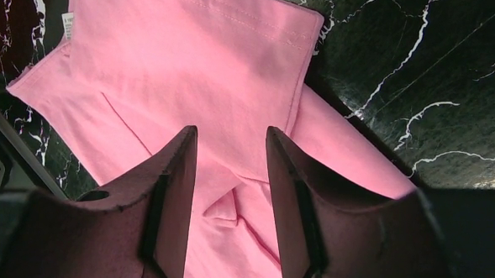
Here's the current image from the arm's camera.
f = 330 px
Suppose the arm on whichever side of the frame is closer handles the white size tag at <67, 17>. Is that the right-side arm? No.
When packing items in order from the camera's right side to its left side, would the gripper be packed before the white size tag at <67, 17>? Yes.
